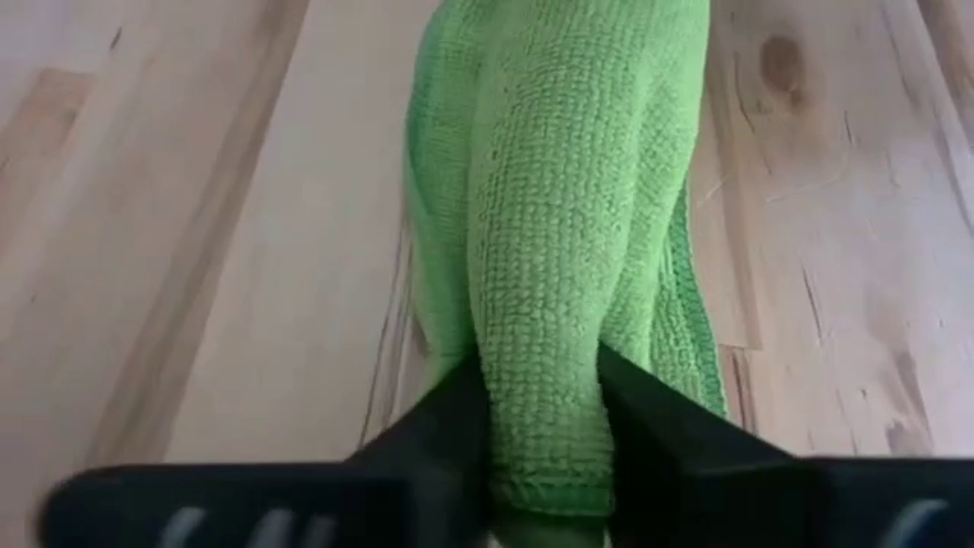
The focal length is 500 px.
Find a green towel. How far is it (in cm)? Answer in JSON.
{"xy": [559, 84], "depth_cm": 8.9}
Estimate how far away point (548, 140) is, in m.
0.087
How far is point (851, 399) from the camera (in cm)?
11.6
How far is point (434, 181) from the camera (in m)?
0.107
